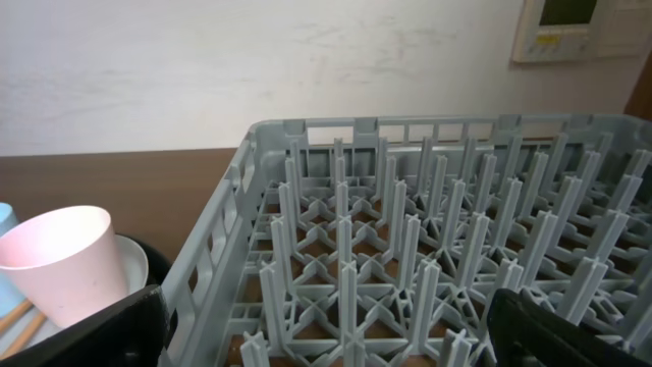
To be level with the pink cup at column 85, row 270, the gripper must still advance 12.3 cm.
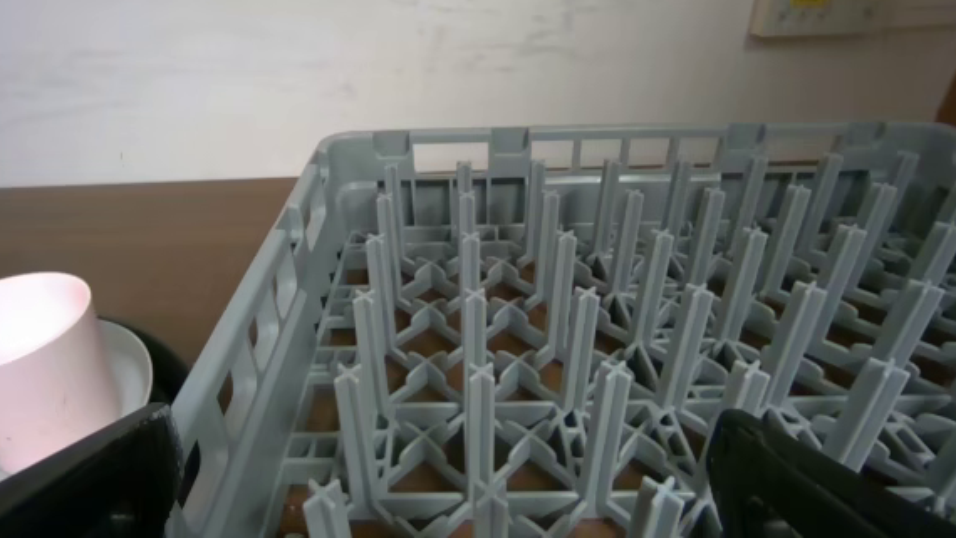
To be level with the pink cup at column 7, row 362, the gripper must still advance 11.5 cm.
